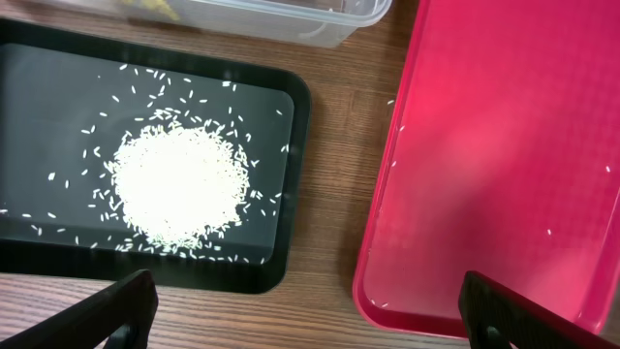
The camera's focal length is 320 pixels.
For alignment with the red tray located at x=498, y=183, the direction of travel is right.
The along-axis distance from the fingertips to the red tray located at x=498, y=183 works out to 0.22 m.
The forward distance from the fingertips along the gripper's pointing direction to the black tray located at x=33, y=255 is 0.14 m.
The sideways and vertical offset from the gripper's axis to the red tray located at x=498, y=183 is 0.20 m right and 0.08 m down.
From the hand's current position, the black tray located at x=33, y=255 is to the left.
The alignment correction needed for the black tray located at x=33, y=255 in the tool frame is 0.24 m left and 0.11 m down.
